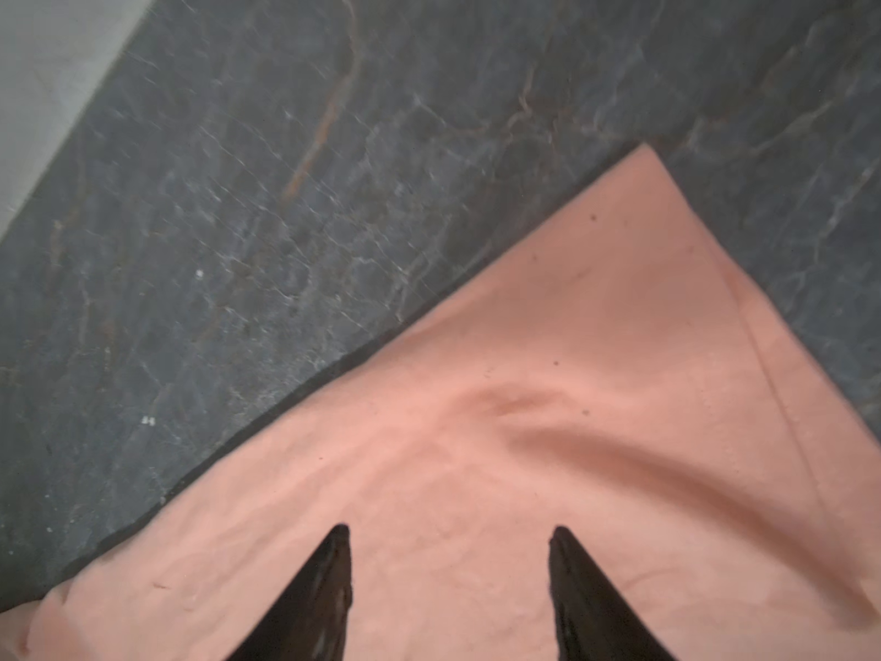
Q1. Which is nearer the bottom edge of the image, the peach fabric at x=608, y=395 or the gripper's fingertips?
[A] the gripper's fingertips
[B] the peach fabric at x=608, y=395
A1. [A] the gripper's fingertips

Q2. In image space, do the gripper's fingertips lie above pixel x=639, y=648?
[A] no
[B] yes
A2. [B] yes

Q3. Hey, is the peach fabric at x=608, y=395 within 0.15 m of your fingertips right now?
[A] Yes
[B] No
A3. [A] Yes

